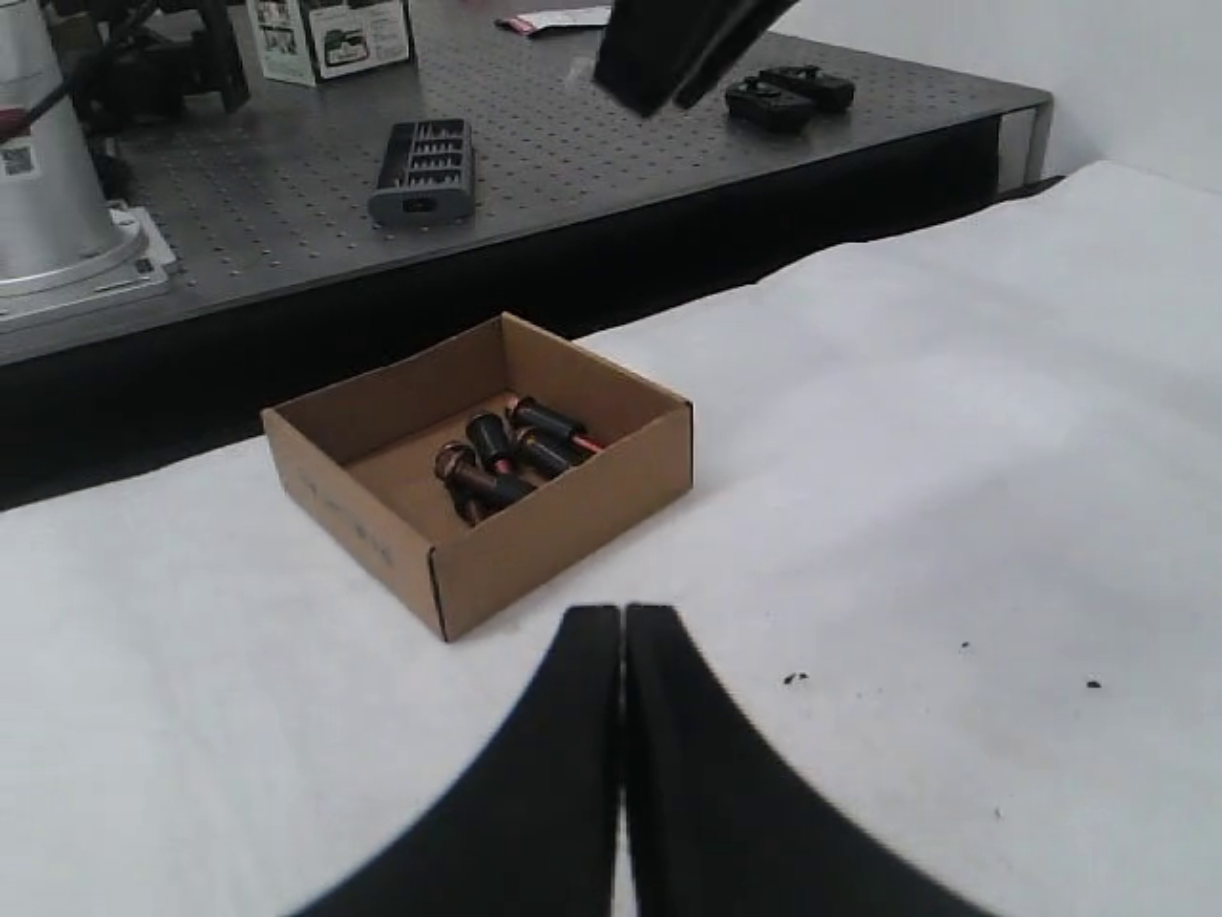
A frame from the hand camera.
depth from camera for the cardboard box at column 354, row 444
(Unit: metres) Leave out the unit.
0.485
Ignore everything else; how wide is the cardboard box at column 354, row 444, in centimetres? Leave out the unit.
15.3
